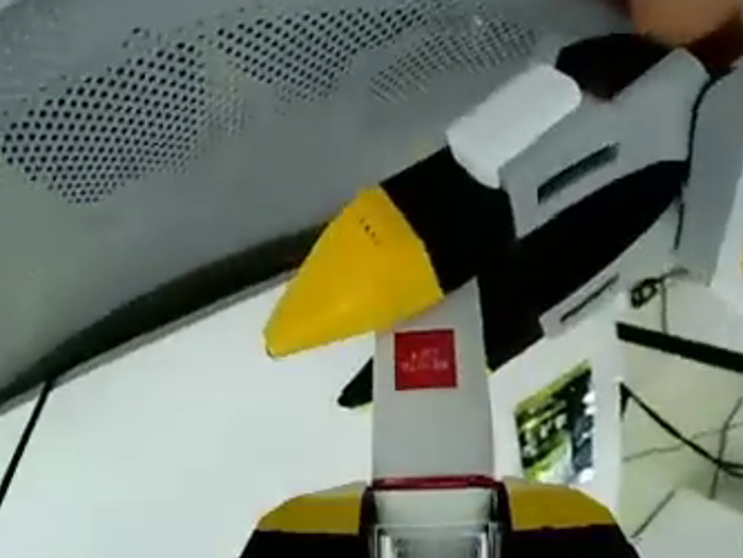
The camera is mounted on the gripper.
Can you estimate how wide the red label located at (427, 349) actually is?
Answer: ~0.015m
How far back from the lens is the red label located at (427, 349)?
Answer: ~0.124m
